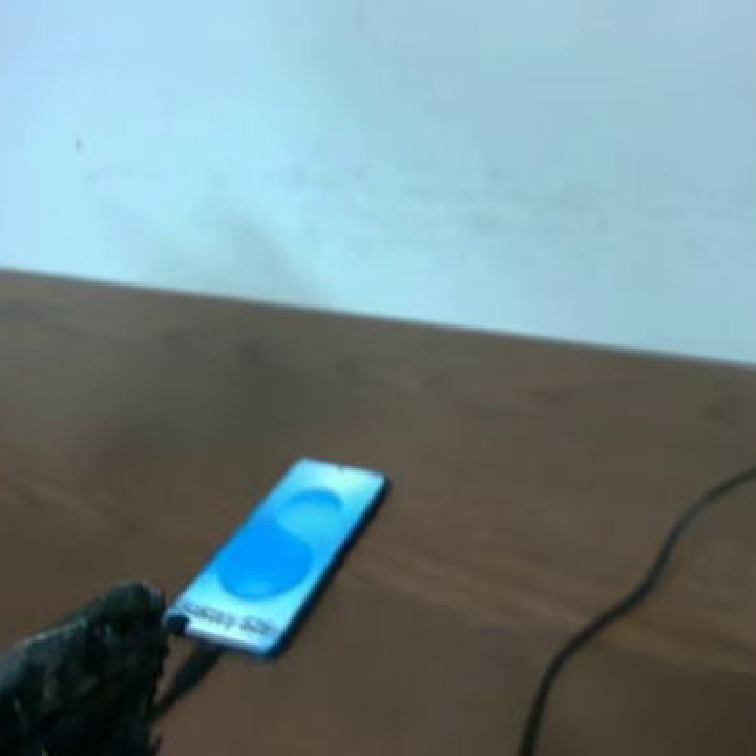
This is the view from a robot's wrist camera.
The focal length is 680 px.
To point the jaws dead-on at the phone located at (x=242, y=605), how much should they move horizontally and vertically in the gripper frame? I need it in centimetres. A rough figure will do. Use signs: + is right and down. -13, 20
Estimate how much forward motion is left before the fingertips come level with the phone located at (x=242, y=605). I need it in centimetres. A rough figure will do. 22
